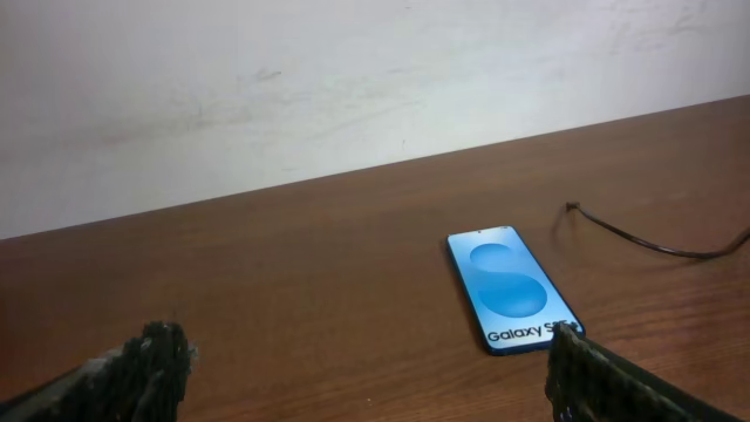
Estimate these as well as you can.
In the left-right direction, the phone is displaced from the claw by 121 mm to the right.
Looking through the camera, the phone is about 319 mm away.
